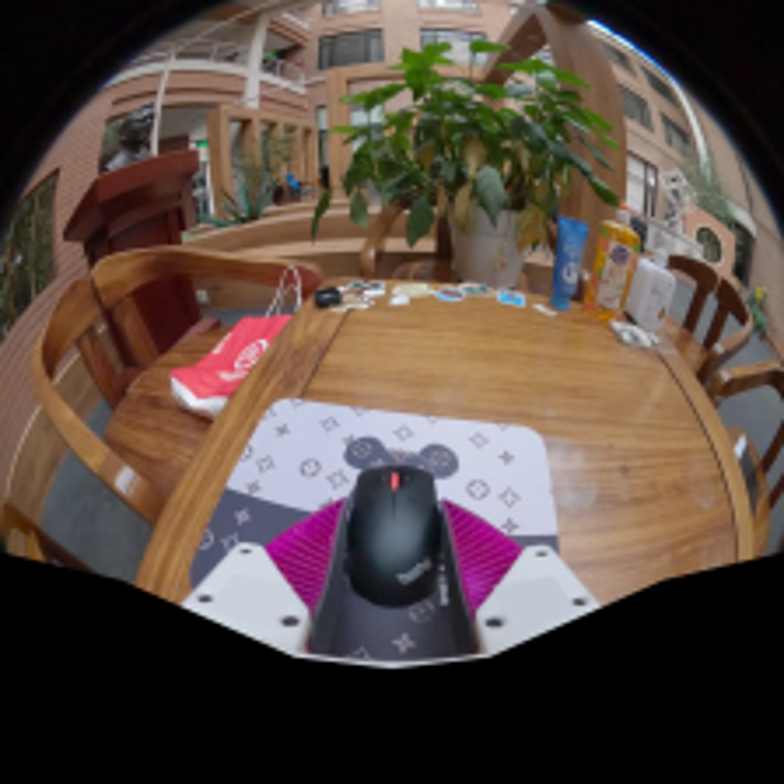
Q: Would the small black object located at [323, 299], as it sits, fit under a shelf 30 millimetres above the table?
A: yes
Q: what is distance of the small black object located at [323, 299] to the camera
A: 438 millimetres
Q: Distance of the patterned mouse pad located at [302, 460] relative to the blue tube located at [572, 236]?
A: 488 millimetres
